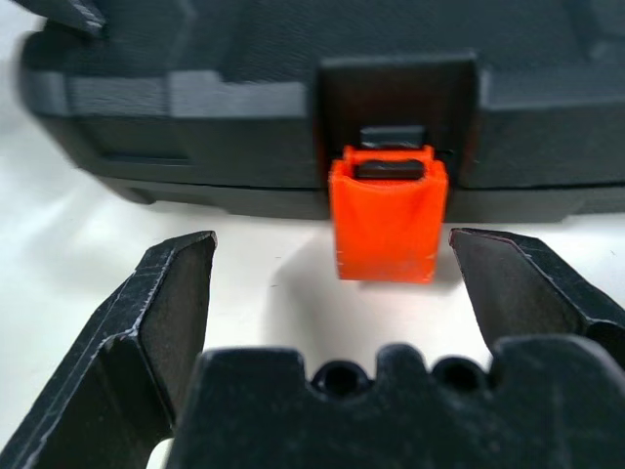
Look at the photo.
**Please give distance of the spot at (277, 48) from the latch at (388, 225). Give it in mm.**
54 millimeters.

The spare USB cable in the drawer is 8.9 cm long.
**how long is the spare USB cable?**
The spare USB cable is 8.9 cm long.

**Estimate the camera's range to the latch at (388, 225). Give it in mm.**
101 millimeters.

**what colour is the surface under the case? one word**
White

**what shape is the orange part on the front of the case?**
roughly rectangular, with a slot near the top

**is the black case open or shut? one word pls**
Shut

